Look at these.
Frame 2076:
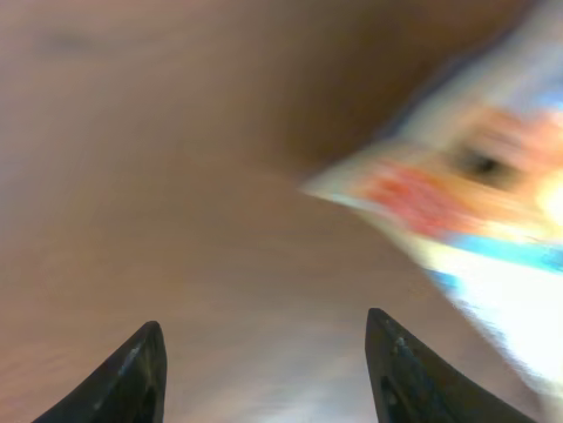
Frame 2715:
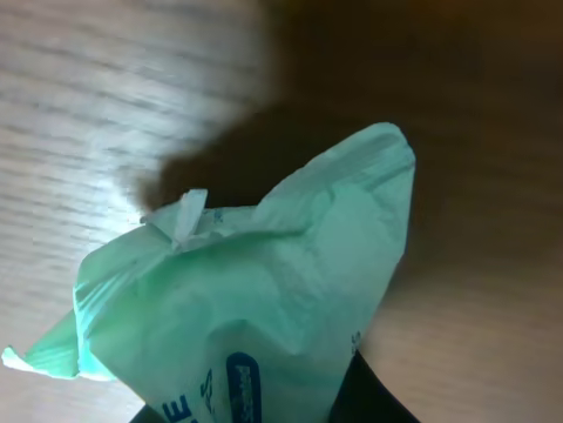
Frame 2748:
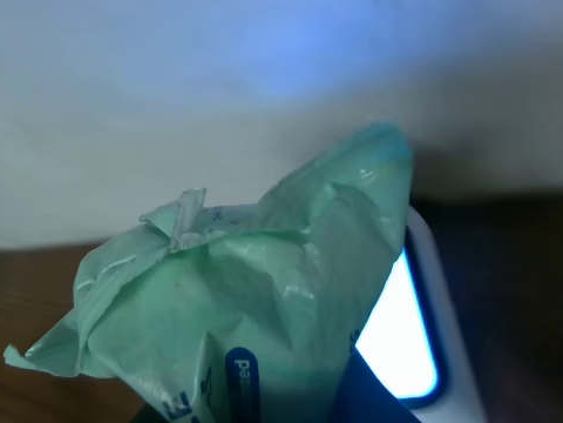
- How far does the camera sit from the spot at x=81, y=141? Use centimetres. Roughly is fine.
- about 22 cm
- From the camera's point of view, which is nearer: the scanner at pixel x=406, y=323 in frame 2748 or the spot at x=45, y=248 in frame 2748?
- the scanner at pixel x=406, y=323 in frame 2748
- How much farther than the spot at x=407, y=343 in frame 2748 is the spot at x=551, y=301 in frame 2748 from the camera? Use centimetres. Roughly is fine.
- about 5 cm
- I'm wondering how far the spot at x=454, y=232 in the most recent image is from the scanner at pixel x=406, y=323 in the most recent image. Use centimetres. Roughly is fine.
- about 11 cm
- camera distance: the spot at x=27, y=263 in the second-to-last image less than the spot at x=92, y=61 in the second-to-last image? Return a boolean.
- false
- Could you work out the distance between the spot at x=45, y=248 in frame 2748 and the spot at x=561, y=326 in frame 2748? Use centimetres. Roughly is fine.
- about 43 cm
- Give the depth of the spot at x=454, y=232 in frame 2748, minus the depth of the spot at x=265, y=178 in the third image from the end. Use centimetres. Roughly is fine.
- 5 cm
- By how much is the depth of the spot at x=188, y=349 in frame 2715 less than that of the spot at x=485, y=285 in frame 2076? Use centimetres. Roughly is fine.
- 11 cm
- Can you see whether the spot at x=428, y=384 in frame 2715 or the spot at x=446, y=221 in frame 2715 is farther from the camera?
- the spot at x=428, y=384 in frame 2715
